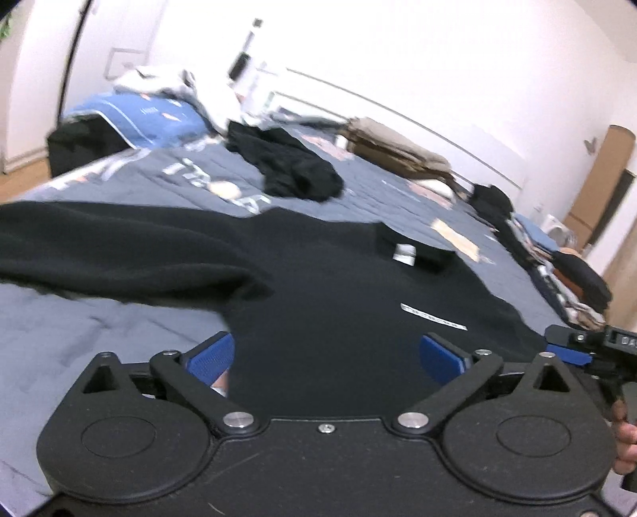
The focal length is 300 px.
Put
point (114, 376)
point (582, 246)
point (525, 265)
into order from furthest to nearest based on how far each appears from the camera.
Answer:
point (582, 246)
point (525, 265)
point (114, 376)

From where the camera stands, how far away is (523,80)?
1356mm

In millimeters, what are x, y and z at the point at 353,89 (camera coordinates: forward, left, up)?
(1525, -154, 1016)

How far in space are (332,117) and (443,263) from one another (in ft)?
4.407

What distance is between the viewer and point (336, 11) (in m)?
1.310

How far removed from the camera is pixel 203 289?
28.2 centimetres

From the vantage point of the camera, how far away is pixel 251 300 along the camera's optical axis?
0.966 feet

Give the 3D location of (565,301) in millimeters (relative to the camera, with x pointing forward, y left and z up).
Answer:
(799, -846, -136)

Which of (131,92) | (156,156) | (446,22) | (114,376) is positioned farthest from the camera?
(446,22)

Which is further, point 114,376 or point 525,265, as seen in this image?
point 525,265

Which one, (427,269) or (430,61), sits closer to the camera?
(427,269)

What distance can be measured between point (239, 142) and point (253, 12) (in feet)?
4.741

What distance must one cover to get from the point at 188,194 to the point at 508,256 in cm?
122.2

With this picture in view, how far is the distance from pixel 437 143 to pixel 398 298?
152.5 cm

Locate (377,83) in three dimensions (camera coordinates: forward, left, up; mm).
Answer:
(1496, -294, 1054)

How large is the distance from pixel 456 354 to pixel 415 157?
147.3 centimetres

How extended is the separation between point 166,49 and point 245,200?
1966mm

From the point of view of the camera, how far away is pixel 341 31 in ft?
4.500

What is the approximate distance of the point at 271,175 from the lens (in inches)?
24.42

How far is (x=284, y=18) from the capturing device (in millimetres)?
1360

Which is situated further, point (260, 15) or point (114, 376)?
point (260, 15)

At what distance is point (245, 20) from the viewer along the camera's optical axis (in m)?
1.379

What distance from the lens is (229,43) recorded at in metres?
1.458
